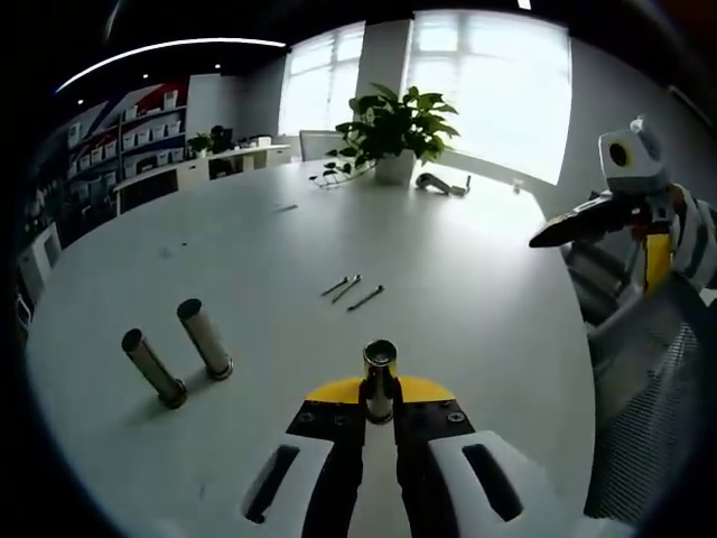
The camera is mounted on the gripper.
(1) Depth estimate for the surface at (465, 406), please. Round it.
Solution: It's 15 centimetres away.
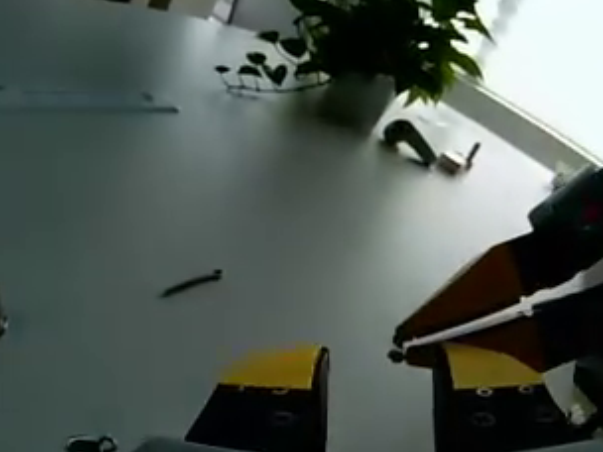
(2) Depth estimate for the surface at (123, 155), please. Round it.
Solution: It's 39 centimetres away.
